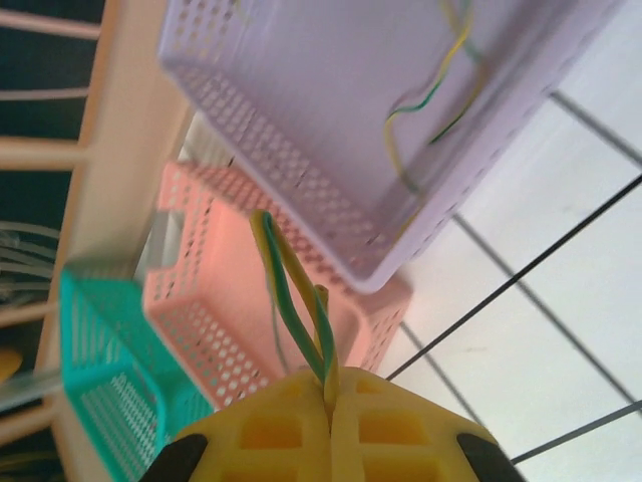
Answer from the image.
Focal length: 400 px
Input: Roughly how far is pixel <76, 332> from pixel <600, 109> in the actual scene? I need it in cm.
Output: The 3D distance between pixel <76, 332> and pixel <600, 109> comes to 79 centimeters.
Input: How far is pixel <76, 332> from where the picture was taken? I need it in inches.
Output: Pixel <76, 332> has a depth from the camera of 27 inches.
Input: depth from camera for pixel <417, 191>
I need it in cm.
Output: The distance between the lens and pixel <417, 191> is 31 centimeters.
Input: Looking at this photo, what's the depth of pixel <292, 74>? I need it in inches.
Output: The z-distance from the camera to pixel <292, 74> is 15 inches.
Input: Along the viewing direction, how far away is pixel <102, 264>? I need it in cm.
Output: Pixel <102, 264> appears at a camera distance of 69 centimeters.
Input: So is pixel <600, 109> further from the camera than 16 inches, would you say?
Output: Nope
